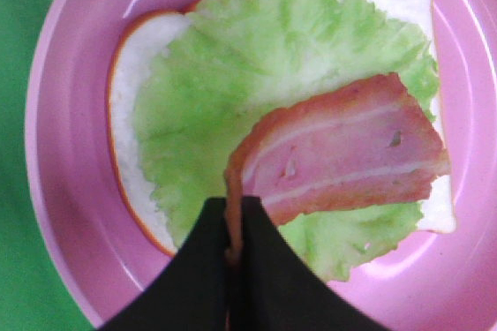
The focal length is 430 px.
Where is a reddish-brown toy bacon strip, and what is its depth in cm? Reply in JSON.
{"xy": [346, 150], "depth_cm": 15.3}
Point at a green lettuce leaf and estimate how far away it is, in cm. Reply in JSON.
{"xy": [240, 71], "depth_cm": 15.4}
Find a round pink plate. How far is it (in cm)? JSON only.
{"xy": [64, 97], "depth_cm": 14.7}
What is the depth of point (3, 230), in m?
0.165
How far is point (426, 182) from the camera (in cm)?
16.2
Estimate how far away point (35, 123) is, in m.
0.137
